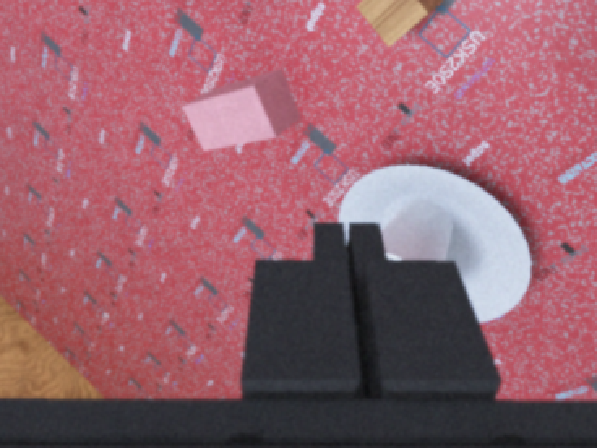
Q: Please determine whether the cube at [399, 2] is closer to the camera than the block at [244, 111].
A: yep
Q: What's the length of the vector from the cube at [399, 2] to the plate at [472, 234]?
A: 20.3 cm
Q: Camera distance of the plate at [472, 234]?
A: 39.9 cm
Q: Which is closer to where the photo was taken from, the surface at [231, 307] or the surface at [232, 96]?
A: the surface at [232, 96]
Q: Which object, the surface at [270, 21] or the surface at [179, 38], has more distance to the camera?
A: the surface at [179, 38]
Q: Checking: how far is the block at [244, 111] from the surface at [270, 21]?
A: 7.8 cm
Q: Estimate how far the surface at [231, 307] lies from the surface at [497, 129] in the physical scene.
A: 45.0 cm
